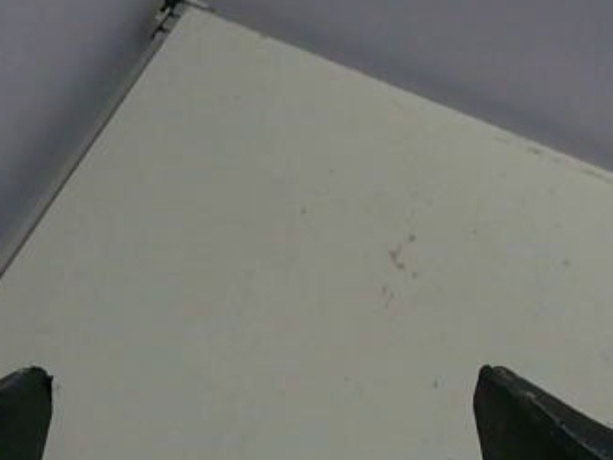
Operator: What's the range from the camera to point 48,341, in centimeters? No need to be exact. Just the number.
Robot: 54
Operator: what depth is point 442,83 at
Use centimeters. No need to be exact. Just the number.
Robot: 83
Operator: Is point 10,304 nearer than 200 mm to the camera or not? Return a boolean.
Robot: false
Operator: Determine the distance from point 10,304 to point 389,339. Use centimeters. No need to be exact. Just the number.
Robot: 31
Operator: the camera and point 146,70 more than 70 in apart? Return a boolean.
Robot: false
